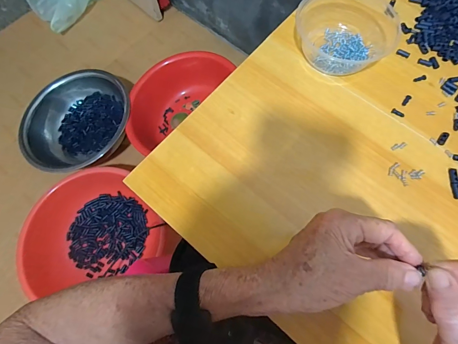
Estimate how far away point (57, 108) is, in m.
0.835
